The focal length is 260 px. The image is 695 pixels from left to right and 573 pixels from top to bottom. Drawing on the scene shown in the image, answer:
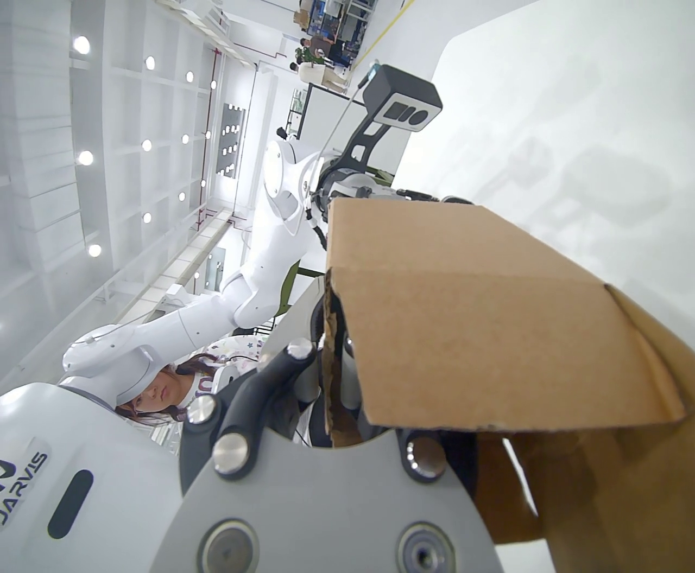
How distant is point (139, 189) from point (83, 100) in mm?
1608

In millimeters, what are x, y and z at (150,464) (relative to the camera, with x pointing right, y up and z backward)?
(-264, -261, -326)

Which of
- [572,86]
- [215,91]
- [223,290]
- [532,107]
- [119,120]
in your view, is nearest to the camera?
[572,86]

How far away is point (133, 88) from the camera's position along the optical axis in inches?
152.72

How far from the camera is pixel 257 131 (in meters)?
5.57

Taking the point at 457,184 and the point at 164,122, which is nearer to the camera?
the point at 457,184

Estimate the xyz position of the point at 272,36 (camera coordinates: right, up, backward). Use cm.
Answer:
(-136.2, 455.1, -470.4)

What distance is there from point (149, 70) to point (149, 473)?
600.5 centimetres

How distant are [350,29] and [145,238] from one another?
533.7 centimetres

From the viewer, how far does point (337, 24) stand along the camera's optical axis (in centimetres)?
364.2

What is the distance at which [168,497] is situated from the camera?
31.3 centimetres

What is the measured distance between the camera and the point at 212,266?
5.81 meters

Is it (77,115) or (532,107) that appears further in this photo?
(77,115)

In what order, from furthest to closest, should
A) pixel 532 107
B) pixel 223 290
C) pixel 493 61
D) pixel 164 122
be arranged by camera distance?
pixel 164 122 > pixel 223 290 > pixel 493 61 > pixel 532 107

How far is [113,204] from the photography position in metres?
4.21

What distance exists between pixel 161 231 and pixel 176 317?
6318 millimetres

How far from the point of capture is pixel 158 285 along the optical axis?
5321 millimetres

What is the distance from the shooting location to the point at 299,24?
3.84m

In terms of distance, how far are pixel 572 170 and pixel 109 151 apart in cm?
566.6

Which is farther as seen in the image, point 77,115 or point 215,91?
point 215,91

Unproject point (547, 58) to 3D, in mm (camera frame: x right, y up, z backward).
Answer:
(211, 222, -242)

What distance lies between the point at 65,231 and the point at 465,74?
547.9cm

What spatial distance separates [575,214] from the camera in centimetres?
20.1
